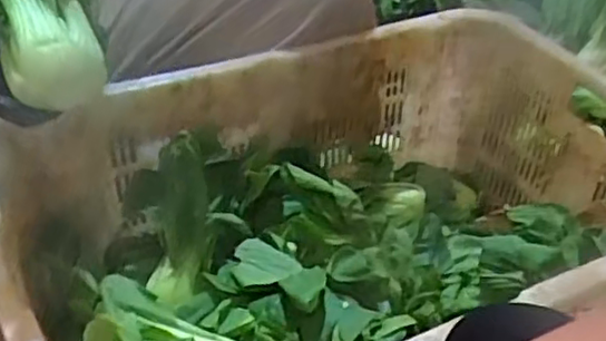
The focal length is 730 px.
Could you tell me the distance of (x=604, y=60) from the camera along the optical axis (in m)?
1.15

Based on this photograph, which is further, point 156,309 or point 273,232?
point 273,232

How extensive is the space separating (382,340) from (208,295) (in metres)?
0.20

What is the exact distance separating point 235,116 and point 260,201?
0.11 m

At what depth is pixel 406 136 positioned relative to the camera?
40.42 inches

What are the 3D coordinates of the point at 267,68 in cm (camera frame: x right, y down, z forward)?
(-3.8, -11.3, 82.9)

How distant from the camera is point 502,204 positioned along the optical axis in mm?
1031

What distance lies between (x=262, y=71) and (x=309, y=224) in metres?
0.18

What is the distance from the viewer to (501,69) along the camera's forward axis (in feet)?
3.16

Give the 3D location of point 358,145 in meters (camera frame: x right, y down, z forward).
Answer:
(0.079, -0.034, 1.022)

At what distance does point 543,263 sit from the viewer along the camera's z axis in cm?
75.1

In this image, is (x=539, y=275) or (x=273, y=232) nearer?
(x=539, y=275)

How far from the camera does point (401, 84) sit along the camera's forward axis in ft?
3.13

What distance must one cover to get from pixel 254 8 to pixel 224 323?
37.2 centimetres

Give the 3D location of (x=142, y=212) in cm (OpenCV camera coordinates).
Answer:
(-18.6, 5.0, 86.3)

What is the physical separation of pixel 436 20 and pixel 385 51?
100 millimetres

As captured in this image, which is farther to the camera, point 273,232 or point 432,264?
point 432,264

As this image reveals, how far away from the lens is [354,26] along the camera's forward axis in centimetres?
89.8

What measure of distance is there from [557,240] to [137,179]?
1.575 feet

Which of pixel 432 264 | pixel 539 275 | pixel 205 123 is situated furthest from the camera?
pixel 432 264

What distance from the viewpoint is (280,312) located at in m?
0.76

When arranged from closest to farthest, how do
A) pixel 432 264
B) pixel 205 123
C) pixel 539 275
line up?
pixel 539 275 < pixel 205 123 < pixel 432 264

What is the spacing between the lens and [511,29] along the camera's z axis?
935mm
